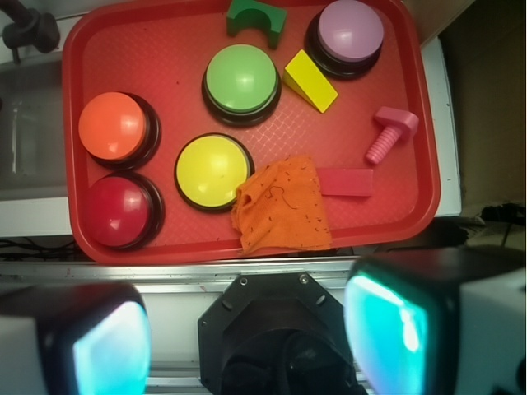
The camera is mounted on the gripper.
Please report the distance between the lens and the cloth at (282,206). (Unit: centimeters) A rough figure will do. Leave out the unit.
27
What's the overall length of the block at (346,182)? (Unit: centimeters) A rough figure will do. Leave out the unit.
5
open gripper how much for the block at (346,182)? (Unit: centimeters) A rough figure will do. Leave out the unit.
3
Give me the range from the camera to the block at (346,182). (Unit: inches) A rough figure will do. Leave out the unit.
11
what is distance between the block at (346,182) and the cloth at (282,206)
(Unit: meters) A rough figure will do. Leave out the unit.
0.08
